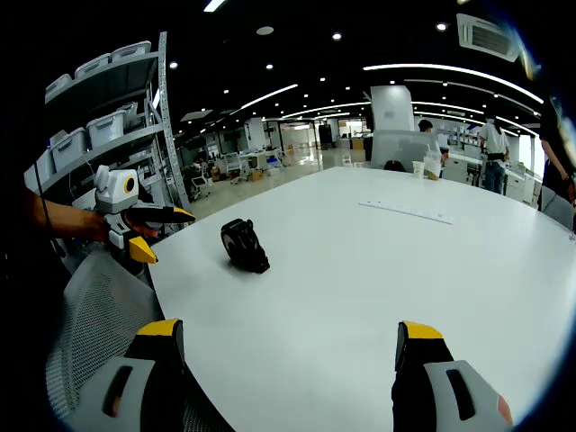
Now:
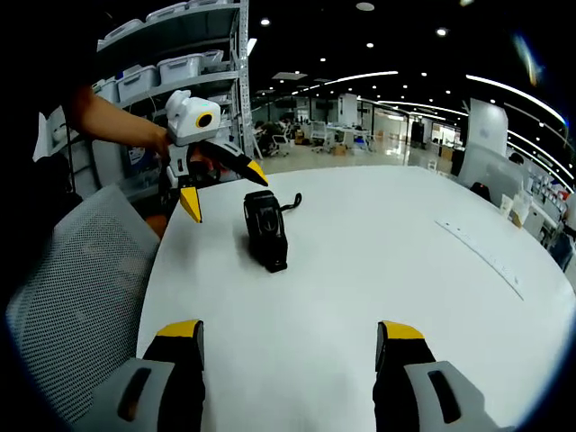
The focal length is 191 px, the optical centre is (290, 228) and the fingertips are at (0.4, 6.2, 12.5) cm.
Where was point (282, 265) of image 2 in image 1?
[266, 265]
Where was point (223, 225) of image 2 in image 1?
[205, 259]
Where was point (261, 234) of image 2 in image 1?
[246, 248]
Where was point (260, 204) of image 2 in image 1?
[239, 229]
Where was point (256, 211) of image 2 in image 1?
[237, 234]
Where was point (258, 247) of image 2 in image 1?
[245, 260]
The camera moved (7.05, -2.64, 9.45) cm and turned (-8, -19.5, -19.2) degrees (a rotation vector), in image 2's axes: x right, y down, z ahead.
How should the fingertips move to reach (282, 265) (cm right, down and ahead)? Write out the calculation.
Match in image 1: (266, 265)
Lens distortion: small
Corrected for the turn = (266, 265) rotated by (8, 19.5, 19.2) degrees = (324, 239)
Shift in x = 324 − 282 = 42 px
Pixels from centre = 324 − 290 = 34 px
Depth = (focal length × move right − pixels from centre × move ahead) ÷ shift = (191 × 7.05 − 34 × 9.45) ÷ 42 = (1346.55 − 321.3) ÷ 42 = 1025.25 ÷ 42 = 24.4 cm
Right of the camera = (x − centre x) × depth ÷ focal length = (282 − 290) × 24.4 ÷ 191 = -1.0 cm
Down from the camera = (y − centre y) × depth ÷ focal length = (265 − 228) × 24.4 ÷ 191 = 4.7 cm
From the fingertips = (right, down, depth) − fingertips = (-1.0, 4.7, 24.4) − (0.4, 6.2, 12.5) = (-1.4, -1.5, 11.9) cm
If I closed now, would that point be between the fingertips? no
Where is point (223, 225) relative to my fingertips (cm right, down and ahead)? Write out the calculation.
Match in image 1: (205, 259)
Lens distortion: too large to triangulate
Depth by eye ≈ 34.7 cm
Right of the camera ≈ -12.7 cm
Down from the camera ≈ -0.7 cm
From the fingertips = (right, down, depth) − fingertips = (-12.7, -0.7, 34.7) − (0.4, 6.2, 12.5) = (-13.1, -6.9, 22.2) cm
If I closed now, would that point be between the fingertips? no
